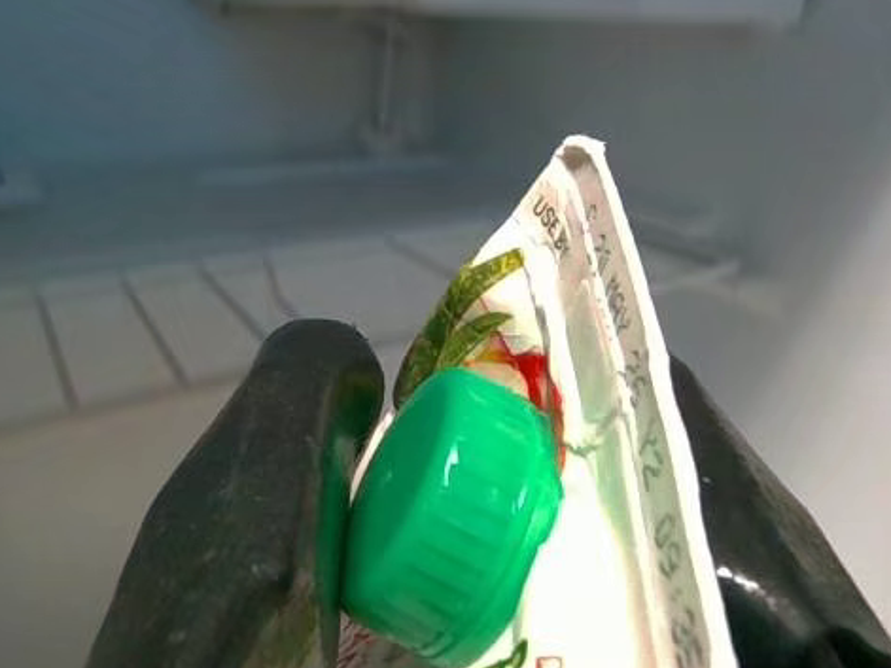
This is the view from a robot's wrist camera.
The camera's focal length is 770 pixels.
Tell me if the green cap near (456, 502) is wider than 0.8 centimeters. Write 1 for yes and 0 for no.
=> 1
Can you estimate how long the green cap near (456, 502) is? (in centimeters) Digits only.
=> 2.6
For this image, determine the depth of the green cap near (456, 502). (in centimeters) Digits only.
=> 6.9
